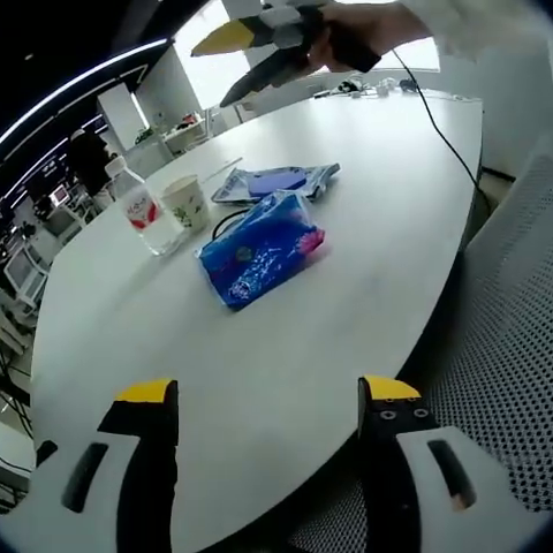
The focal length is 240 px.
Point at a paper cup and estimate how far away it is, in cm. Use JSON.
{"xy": [187, 203], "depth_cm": 35.6}
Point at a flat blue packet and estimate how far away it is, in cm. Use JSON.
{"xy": [272, 182], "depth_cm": 40.8}
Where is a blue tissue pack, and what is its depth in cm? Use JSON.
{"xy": [260, 244], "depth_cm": 26.7}
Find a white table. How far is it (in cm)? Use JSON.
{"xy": [180, 356], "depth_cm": 22.5}
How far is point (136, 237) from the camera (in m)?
0.48
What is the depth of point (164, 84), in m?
3.85
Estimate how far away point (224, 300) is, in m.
0.25
